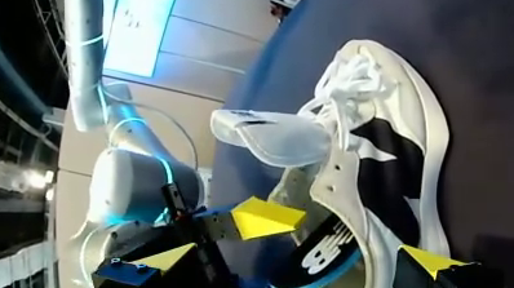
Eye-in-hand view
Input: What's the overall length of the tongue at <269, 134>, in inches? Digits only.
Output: 3.0
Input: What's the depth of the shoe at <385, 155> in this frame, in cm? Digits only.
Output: 17.6
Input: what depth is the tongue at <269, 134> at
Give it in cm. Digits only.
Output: 14.8
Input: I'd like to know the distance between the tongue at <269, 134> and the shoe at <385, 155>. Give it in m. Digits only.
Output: 0.080
